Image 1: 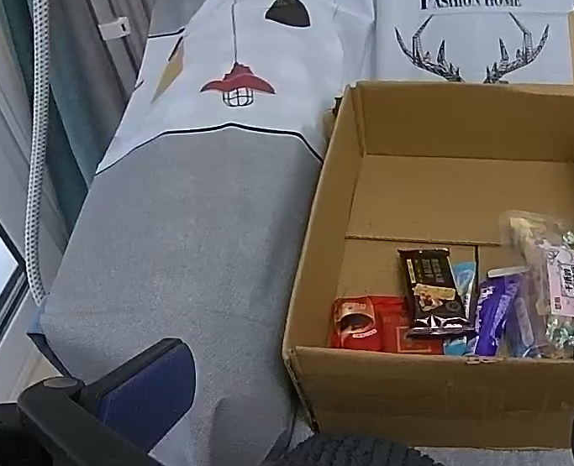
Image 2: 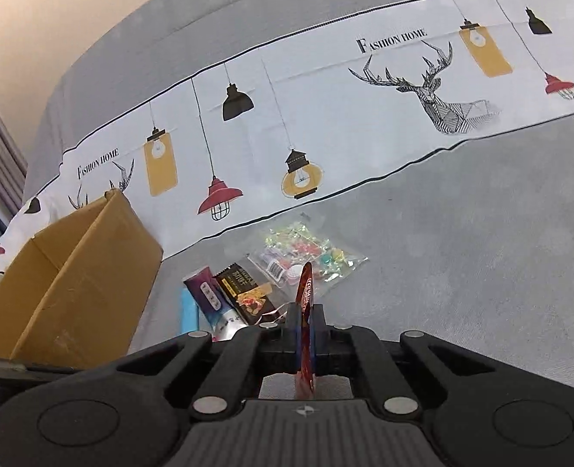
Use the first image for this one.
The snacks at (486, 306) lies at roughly 53.3 centimetres from the camera.
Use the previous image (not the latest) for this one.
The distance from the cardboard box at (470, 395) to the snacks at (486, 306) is 11.3 centimetres.
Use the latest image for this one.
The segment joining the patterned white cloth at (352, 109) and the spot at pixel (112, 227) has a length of 38.5 centimetres.
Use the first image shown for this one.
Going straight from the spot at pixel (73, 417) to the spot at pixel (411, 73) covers 70.7 centimetres.
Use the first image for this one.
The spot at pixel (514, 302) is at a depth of 53.2 centimetres.
